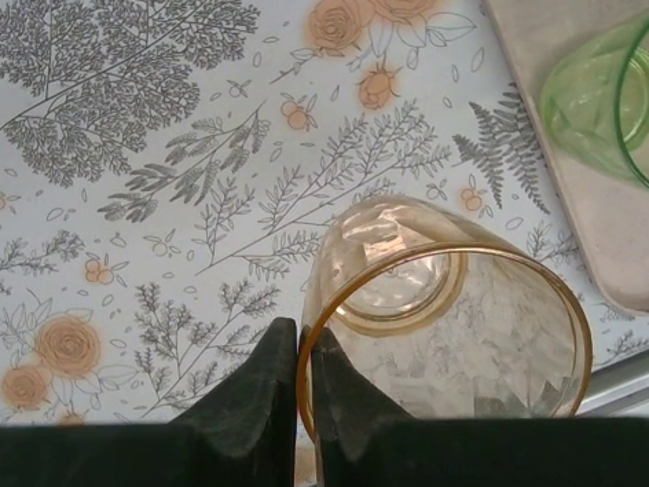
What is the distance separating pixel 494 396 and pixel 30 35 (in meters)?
0.283

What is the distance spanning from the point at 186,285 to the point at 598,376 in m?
0.262

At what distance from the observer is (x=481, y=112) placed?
0.300 m

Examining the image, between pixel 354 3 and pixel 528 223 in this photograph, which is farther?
pixel 528 223

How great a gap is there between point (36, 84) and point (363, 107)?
17.7 cm

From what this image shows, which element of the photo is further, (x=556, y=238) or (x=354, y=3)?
(x=556, y=238)

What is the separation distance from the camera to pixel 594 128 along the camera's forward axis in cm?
23.1

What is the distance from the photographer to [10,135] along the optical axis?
28.9 centimetres

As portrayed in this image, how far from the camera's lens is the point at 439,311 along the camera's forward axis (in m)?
0.206

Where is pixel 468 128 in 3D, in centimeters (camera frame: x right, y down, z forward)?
(7.8, -6.3, 30.1)

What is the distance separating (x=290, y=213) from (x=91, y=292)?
0.417ft

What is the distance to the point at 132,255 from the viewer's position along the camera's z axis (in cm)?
30.8

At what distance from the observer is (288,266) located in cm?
31.4

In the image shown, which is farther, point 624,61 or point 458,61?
point 458,61

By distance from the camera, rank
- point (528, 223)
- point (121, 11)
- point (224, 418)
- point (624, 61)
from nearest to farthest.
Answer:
point (224, 418) < point (624, 61) < point (121, 11) < point (528, 223)

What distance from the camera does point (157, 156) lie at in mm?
296

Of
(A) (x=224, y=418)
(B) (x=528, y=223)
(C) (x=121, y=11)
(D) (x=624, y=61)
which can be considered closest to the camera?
(A) (x=224, y=418)

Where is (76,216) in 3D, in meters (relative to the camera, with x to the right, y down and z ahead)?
(-0.142, -0.015, 0.301)

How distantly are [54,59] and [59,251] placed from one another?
10.5cm

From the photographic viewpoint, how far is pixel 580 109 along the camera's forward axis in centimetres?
24.5

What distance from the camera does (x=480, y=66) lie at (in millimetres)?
294

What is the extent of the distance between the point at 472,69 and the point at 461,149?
0.138 ft

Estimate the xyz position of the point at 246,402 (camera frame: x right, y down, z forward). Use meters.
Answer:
(-0.013, 0.026, 0.086)
